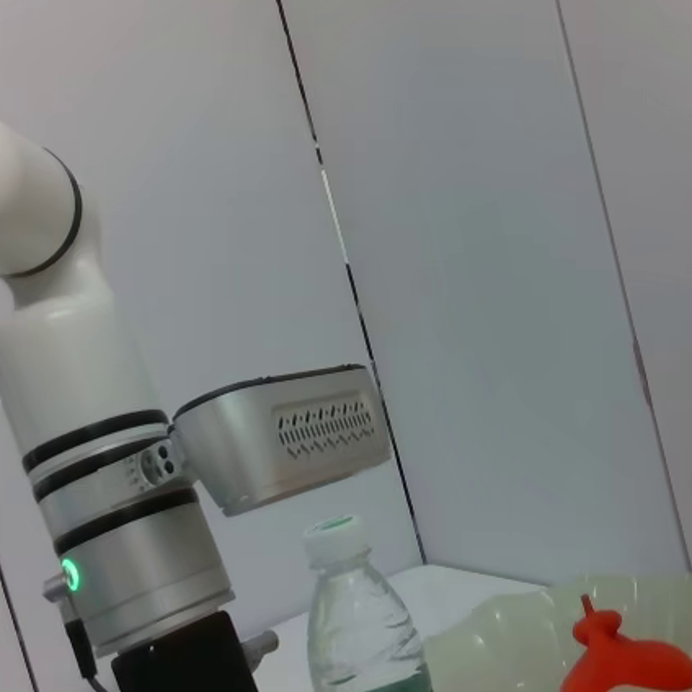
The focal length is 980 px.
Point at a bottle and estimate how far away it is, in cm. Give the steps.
Location: (372, 658)
Opposite edges: (309, 661), (417, 636)
Size in pixels = √((417 − 309)² + (661 − 636)²) = 111 px
Actual size ≈ 5.8 cm
Depth = focal length × actual size ÷ size in pixels = 980 × 5.8 ÷ 111 = 51.2 cm
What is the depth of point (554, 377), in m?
0.81
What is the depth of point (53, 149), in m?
0.92
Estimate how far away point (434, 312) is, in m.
0.94
